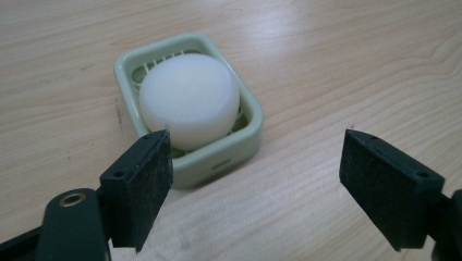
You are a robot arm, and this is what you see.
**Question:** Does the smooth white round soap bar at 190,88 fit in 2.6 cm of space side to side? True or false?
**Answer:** false

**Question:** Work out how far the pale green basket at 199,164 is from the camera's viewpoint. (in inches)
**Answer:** The pale green basket at 199,164 sits about 6.0 in away.

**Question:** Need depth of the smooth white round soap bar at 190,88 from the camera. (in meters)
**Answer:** Estimated at 0.150 m.

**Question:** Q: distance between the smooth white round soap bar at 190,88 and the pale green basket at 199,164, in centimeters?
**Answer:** I get 4.9 cm.

